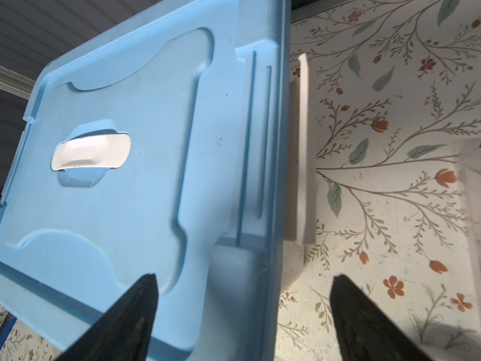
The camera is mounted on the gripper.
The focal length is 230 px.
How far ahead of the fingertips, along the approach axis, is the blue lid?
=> 62 millimeters
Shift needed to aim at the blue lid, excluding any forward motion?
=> 61 millimeters to the left, 10 millimeters up
